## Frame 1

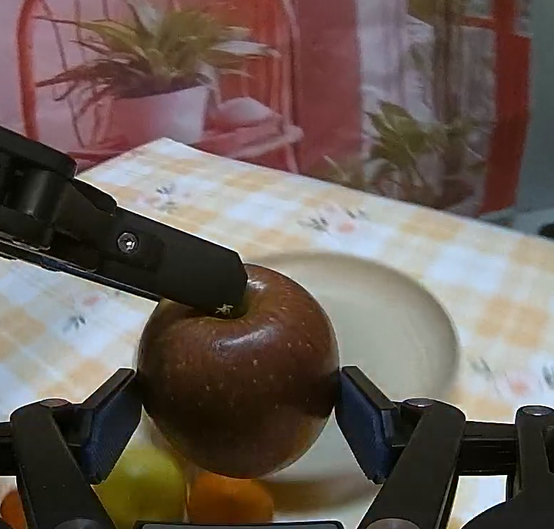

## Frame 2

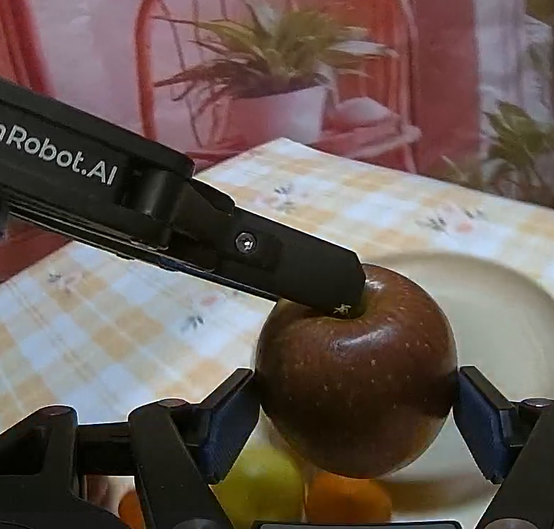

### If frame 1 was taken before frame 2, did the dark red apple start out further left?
yes

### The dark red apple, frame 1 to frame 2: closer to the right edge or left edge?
right edge

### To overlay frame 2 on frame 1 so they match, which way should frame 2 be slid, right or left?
left

